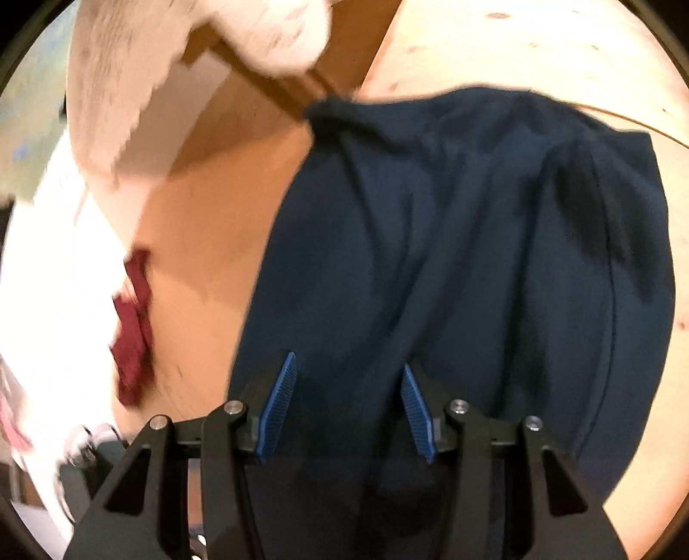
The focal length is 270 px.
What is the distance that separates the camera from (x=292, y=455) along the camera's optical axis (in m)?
0.14

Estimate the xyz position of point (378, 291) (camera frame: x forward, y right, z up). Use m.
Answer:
(0.145, 0.019, -0.002)

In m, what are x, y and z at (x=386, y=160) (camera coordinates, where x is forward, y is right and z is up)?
(0.162, 0.027, 0.085)

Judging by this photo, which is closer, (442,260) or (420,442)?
(420,442)

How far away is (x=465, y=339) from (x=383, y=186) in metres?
0.10

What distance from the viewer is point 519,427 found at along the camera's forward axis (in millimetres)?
65

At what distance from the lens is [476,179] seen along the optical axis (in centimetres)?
13.1

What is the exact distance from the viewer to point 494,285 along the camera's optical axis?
119mm

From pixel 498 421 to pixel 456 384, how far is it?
0.04m

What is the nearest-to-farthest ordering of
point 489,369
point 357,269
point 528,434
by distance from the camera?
point 528,434 < point 489,369 < point 357,269

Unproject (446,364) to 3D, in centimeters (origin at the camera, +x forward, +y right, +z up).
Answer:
(11.8, 4.9, -3.7)

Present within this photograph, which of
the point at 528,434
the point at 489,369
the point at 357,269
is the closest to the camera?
the point at 528,434

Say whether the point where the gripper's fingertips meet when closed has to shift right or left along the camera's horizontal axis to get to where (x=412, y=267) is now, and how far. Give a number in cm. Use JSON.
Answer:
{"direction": "right", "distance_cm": 3.5}

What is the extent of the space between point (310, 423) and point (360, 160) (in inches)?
6.73

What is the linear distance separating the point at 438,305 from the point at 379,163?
10.2 centimetres

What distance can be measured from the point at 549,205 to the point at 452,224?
61 mm

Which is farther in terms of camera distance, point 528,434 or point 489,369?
point 489,369

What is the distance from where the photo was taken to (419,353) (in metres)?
0.12

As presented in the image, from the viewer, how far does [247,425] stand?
0.07 metres

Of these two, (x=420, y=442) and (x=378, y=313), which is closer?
(x=420, y=442)

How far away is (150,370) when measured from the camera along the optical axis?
14.93 inches

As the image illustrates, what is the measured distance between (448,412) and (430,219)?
0.11 m

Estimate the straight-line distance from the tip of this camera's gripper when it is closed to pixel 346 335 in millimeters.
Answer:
19

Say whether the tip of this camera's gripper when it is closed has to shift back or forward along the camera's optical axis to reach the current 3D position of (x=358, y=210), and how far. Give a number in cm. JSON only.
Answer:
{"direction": "forward", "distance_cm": 3.4}

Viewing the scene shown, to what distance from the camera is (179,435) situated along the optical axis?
0.210 ft

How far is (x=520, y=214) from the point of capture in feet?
0.39

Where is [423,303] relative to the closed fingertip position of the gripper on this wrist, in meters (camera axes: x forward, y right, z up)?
(-0.002, 0.038, 0.029)
